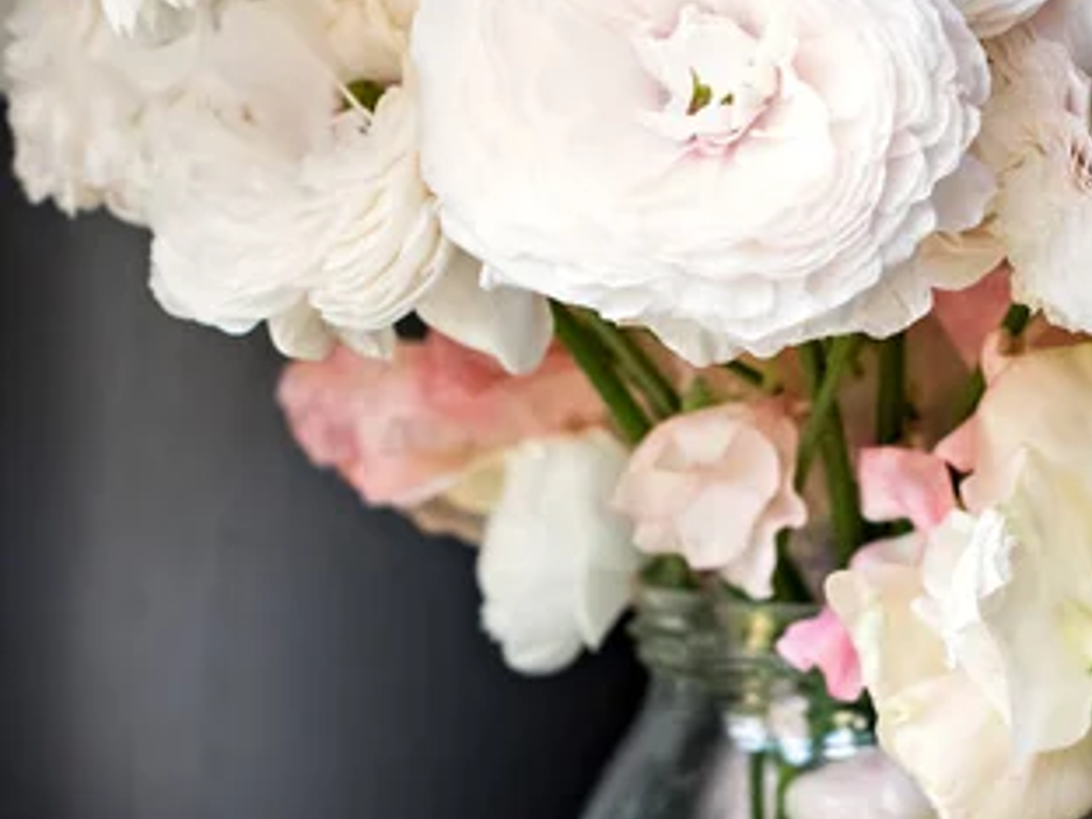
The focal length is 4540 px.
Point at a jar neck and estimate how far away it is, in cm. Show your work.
Position in the image: (743, 673)
Endpoints: (642, 600), (855, 750)
Size in pixels = sqrt((855 - 642)^2 + (750 - 600)^2) = 261 px
Physical size ≈ 4.5 cm
Distance from the camera = focal length * physical size / size in pixels = 4540 * 4.5 / 261 = 78.3 cm
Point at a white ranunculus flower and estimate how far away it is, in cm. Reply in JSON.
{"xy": [694, 82], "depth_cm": 65.5}
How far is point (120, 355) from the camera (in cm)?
88.3
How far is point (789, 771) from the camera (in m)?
0.79
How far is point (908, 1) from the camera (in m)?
0.64
